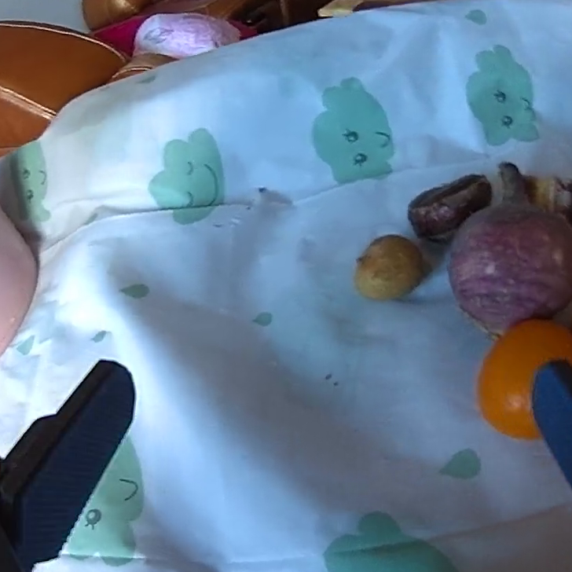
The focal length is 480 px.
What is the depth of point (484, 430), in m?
0.15
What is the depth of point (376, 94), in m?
0.27
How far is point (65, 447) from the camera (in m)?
0.07
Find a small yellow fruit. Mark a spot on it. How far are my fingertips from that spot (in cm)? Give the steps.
Where the fingertips would meet: pixel (330, 353), depth ~ 13.1 cm
Small yellow fruit: pixel (390, 266), depth ~ 18.8 cm
Ahead = object depth - fingertip depth = 18.8 - 13.1 = 5.7 cm
Right of the fingertips ~ 2.4 cm
Down from the fingertips ~ -2.0 cm
Total distance = sqrt(ahead**2 + right**2 + down**2) = sqrt(5.7**2 + 2.4**2 + (-2.0)**2) = 6.5 cm
